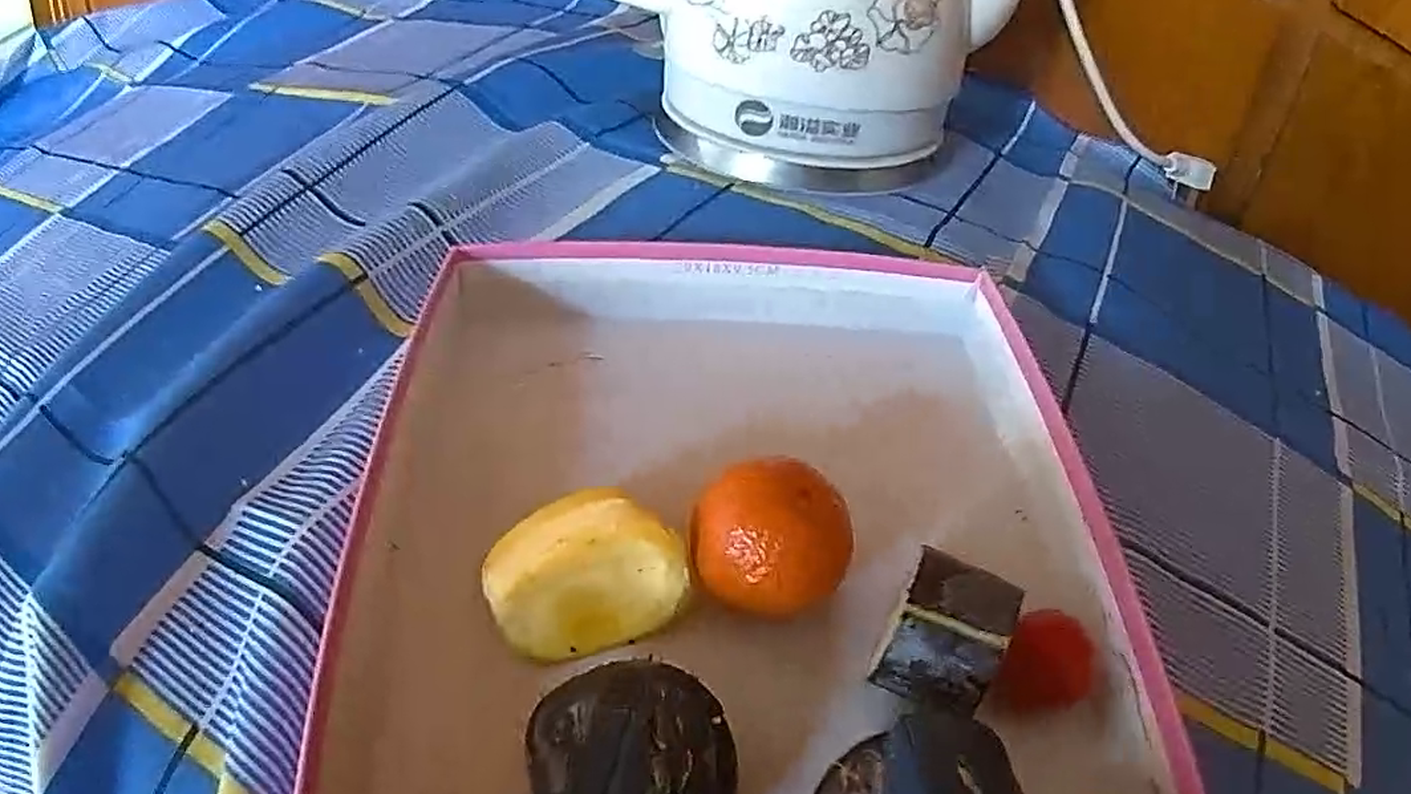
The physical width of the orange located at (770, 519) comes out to 3.8 centimetres.
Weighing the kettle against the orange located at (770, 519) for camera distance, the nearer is the orange.
